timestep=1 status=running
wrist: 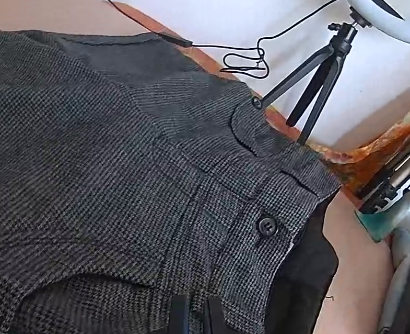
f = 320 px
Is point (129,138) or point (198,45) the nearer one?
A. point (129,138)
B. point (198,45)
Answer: A
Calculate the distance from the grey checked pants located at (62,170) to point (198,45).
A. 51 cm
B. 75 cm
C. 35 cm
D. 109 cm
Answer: A
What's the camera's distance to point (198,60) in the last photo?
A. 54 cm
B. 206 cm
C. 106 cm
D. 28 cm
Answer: A
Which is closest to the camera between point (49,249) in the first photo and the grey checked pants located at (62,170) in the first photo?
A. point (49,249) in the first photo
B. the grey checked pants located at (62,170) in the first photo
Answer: A
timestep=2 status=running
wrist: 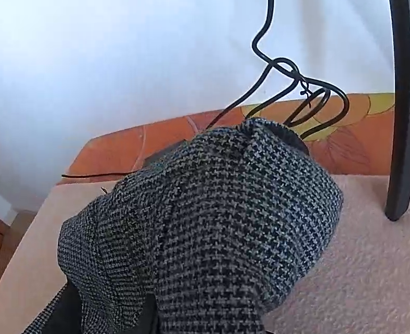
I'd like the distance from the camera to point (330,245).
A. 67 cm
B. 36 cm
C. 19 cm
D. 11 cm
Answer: C
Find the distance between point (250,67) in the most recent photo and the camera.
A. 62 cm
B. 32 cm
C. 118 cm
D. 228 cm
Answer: B
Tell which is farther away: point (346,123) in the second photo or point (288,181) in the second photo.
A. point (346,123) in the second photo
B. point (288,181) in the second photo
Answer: A
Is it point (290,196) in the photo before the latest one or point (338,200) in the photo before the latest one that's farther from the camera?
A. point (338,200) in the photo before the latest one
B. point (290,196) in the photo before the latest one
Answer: A
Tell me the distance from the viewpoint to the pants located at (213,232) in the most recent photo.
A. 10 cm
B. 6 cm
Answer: A
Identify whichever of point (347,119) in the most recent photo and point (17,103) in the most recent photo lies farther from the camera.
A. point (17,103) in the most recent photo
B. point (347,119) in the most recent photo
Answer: A
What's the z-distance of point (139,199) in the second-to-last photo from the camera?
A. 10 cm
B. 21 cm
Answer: B
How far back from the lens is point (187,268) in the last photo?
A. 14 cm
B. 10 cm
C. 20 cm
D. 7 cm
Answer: B
